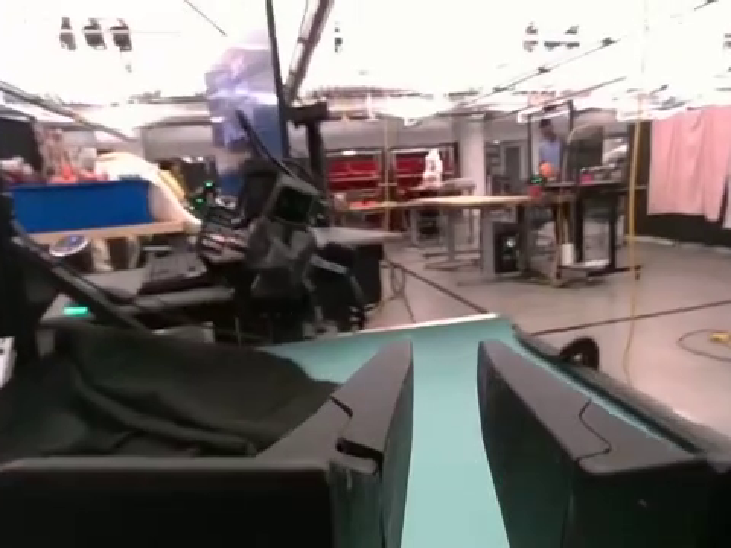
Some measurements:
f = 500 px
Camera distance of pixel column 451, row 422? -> 1.8 feet
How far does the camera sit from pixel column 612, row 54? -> 15.0 feet
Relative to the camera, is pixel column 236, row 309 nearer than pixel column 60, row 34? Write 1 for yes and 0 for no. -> 1
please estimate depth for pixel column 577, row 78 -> 15.4 feet
